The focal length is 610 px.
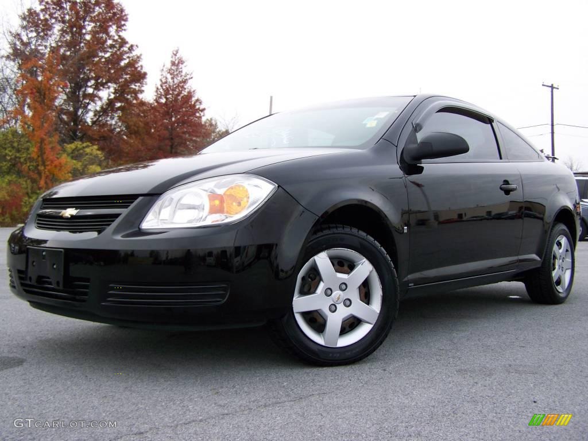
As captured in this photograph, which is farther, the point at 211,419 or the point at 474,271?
the point at 474,271

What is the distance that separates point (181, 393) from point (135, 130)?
26.0 meters

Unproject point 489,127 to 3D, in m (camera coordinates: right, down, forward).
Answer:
(1.47, -0.70, 4.54)

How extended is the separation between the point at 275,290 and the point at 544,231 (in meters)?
2.80

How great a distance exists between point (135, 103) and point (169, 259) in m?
26.6

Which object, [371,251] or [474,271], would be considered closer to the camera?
[371,251]

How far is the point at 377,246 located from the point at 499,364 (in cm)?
86

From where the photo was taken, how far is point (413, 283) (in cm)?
346

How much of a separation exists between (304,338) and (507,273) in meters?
2.07

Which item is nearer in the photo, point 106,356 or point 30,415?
point 30,415

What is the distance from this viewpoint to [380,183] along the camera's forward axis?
3256mm

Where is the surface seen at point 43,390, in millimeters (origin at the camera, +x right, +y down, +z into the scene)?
(-1077, 729, 2602)

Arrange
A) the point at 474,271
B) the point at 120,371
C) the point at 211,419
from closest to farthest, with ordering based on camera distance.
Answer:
1. the point at 211,419
2. the point at 120,371
3. the point at 474,271

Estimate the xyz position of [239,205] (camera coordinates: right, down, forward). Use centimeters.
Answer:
(-24, -7, 272)

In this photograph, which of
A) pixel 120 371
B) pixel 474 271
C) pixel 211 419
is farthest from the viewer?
pixel 474 271

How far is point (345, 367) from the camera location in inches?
117

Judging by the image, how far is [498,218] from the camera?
405 centimetres

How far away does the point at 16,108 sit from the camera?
707 inches

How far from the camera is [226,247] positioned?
2.62m

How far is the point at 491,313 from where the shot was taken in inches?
179

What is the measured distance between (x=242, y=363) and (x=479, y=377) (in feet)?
3.75

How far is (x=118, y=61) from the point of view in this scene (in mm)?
27375

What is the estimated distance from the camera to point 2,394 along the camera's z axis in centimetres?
252
